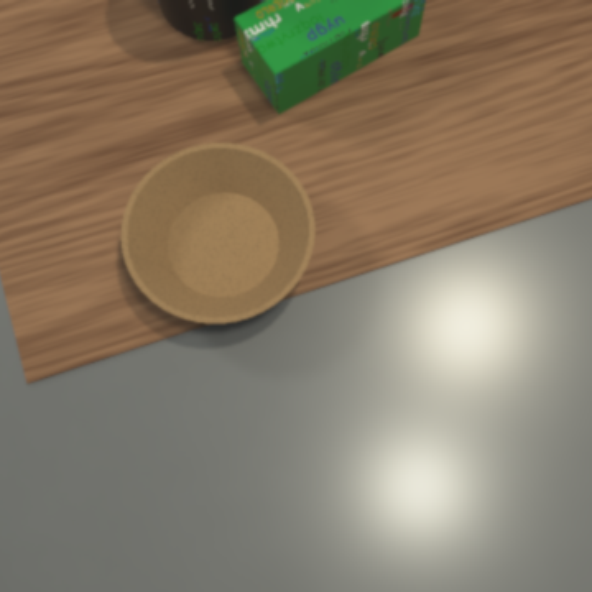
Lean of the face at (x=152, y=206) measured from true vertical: 39 deg
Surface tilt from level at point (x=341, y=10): 0 deg
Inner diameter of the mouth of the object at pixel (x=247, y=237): 10.7 cm
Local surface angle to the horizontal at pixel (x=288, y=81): 90 deg
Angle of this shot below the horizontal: 74 deg
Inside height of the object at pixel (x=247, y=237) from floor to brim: 2.4 cm
